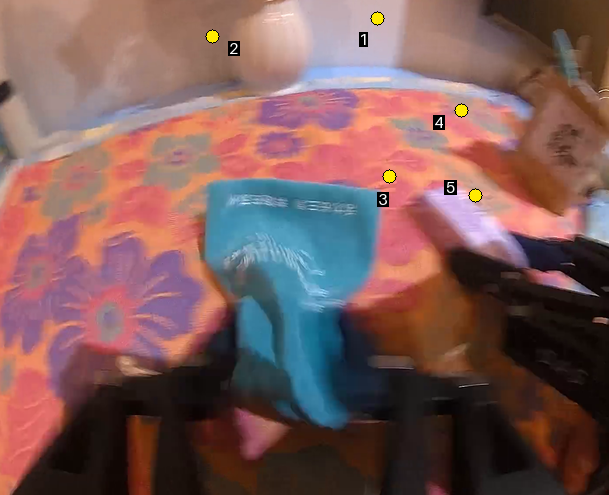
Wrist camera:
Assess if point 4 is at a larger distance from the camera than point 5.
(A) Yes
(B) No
A
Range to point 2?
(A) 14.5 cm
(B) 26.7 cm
B
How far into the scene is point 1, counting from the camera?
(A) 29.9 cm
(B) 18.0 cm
A
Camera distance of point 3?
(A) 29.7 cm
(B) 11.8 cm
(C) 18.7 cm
C
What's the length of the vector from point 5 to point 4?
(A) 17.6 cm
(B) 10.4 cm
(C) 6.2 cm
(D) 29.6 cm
A
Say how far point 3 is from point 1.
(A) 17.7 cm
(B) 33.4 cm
B
